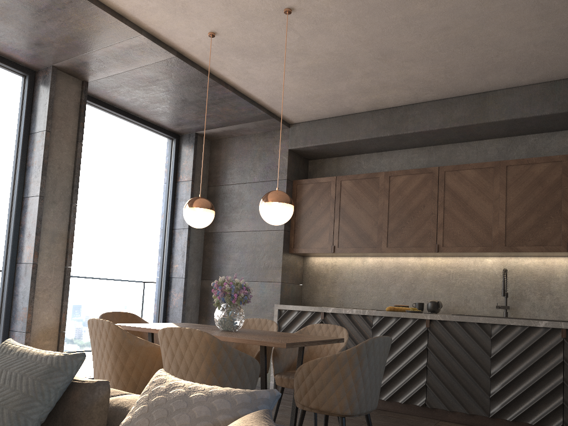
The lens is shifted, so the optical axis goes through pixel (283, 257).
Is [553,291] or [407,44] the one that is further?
[553,291]

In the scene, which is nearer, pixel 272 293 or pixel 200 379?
pixel 200 379

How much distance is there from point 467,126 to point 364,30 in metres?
1.58

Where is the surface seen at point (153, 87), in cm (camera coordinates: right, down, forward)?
(-128, -167, 479)

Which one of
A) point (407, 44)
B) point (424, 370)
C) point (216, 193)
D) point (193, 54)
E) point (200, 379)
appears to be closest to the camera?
point (200, 379)

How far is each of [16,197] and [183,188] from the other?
6.68 ft

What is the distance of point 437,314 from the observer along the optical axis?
178 inches

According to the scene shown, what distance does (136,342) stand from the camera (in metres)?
2.85

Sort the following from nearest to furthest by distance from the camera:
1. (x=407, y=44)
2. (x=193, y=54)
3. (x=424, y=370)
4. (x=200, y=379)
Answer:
1. (x=200, y=379)
2. (x=407, y=44)
3. (x=193, y=54)
4. (x=424, y=370)

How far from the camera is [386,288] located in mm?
5410

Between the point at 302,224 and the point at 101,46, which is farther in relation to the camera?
the point at 302,224

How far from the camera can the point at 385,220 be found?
5131 mm

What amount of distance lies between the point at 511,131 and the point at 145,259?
13.7 feet

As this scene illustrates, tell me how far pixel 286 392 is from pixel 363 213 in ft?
6.90

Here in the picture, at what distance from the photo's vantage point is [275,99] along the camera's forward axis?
16.5ft

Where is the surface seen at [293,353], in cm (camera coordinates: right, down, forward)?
(8, 75, 386)

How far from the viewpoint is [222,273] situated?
19.8 ft

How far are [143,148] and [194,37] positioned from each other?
2097mm

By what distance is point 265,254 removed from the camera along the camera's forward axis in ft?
18.8

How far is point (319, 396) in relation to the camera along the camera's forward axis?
2.73 meters

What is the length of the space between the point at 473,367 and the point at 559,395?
68 centimetres

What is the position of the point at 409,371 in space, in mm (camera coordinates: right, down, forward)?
(1182, 1072, 4631)

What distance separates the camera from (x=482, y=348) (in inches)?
169
